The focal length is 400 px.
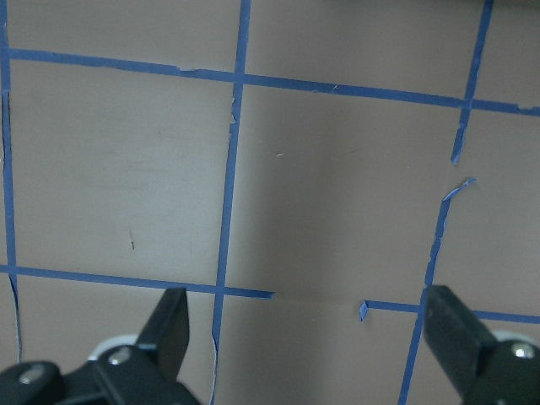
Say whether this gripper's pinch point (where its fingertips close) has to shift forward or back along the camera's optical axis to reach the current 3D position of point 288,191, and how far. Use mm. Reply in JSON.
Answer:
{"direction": "forward", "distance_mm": 273}

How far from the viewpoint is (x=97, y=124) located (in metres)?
0.410

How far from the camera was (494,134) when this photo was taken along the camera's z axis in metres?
0.423

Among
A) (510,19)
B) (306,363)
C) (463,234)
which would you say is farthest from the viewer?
(306,363)

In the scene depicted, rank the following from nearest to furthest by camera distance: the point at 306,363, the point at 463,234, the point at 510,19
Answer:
the point at 510,19 → the point at 463,234 → the point at 306,363

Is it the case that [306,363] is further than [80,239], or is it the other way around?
[306,363]

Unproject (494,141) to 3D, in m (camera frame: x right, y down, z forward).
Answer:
(0.234, -0.064, 0.424)

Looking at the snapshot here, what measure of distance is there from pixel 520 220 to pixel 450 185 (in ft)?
0.306

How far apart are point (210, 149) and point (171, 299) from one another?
0.990ft

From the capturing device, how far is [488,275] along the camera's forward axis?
460mm

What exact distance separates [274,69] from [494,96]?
23.2 cm

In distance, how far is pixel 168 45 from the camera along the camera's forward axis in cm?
39.5

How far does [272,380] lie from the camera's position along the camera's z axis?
1.600 ft

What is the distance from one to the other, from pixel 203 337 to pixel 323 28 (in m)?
0.370

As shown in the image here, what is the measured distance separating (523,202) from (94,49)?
1.597 ft

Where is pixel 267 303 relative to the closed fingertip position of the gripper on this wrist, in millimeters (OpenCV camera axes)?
(-23, 81, 304)

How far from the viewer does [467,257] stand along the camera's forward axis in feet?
1.492

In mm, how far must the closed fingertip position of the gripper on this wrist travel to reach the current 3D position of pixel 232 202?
283

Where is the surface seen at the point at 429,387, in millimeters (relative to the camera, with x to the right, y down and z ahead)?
(191, 234, 492)

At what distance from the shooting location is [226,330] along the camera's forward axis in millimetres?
471

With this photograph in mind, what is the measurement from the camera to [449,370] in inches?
4.84

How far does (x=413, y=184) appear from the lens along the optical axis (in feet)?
1.424

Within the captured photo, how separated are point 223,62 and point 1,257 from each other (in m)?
0.332

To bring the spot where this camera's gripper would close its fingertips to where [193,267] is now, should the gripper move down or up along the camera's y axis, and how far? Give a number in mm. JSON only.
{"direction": "down", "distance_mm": 37}

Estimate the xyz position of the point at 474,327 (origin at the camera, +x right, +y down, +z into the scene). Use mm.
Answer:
(56, 36, 111)
